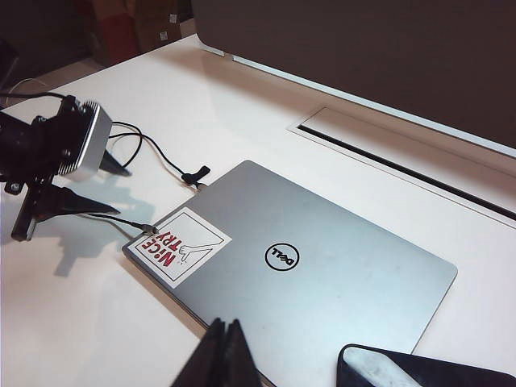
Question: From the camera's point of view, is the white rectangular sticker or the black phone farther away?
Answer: the white rectangular sticker

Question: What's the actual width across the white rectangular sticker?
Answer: approx. 0.089 m

